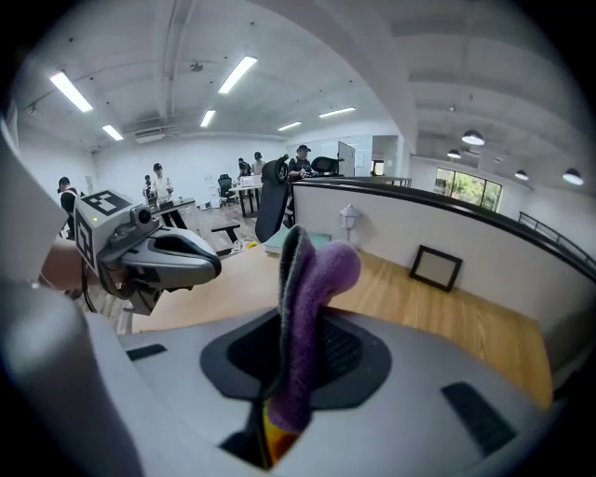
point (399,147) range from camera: 3.089 meters.
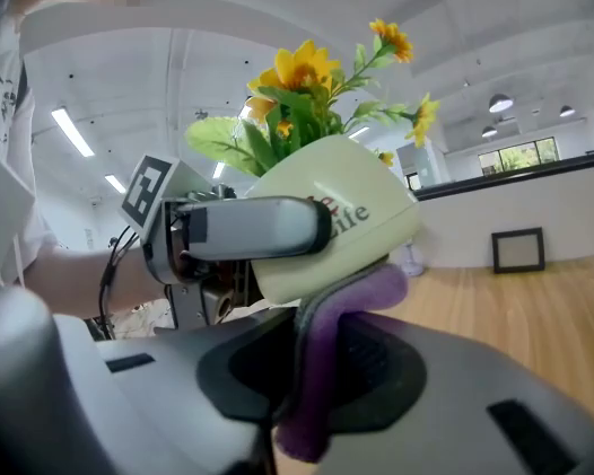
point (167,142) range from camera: 2.852 meters.
